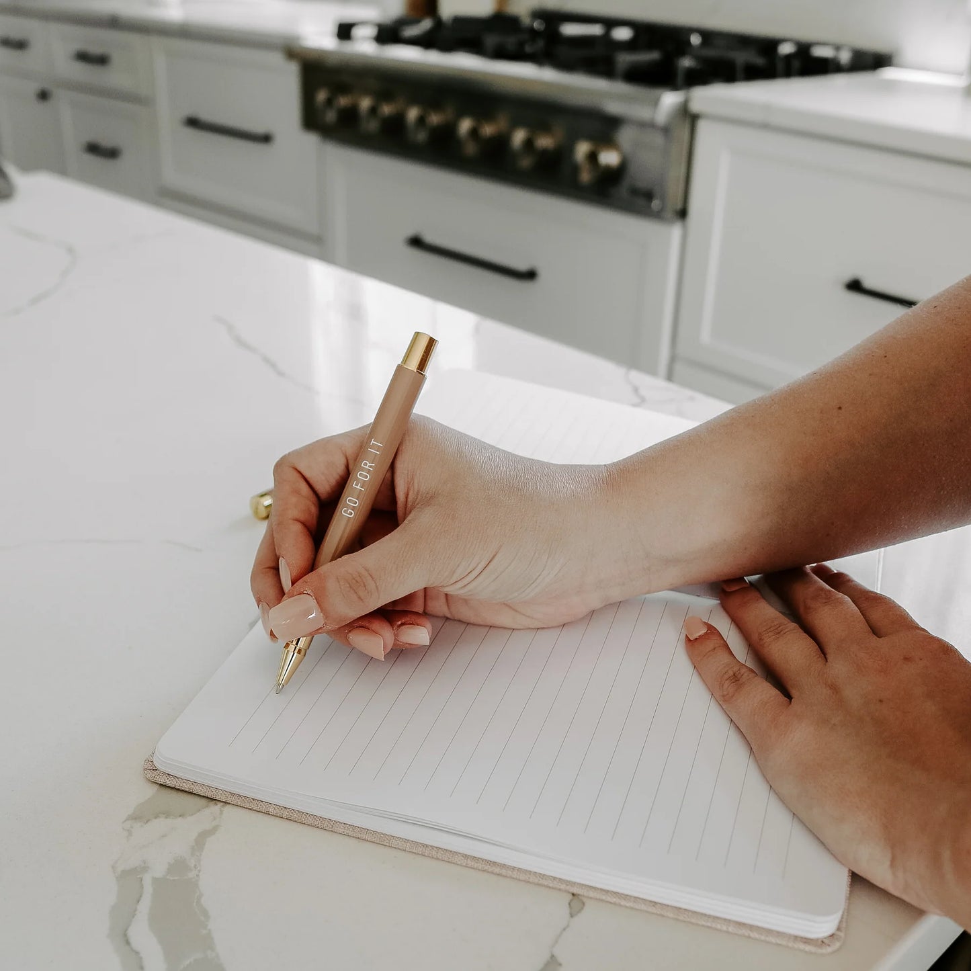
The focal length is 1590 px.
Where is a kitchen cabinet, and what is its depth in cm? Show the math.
Location: (507, 253)
Edge pixels: (323, 192), (670, 306)
Span in the image = √((670 - 323)² + (306 - 192)²) = 365 px
Actual span ≈ 64.3 cm
Distance from the camera = focal length · actual span / span in the image = 1590 · 64.3 / 365 = 280.1 cm
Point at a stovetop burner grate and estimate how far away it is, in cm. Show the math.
Location: (621, 47)
Edge pixels: (337, 31), (888, 62)
Span in the image = √((888 - 337)² + (62 - 31)²) = 552 px
Actual span ≈ 97.8 cm
Distance from the camera = focal length · actual span / span in the image = 1590 · 97.8 / 552 = 281.7 cm
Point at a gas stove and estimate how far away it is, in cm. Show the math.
Location: (543, 96)
Edge pixels: (306, 96), (888, 62)
Span in the image = √((888 - 306)² + (96 - 62)²) = 583 px
Actual span ≈ 100.1 cm
Distance from the camera = focal length · actual span / span in the image = 1590 · 100.1 / 583 = 273.0 cm
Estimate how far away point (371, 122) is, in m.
2.910
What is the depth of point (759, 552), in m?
1.410
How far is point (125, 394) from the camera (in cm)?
165.0
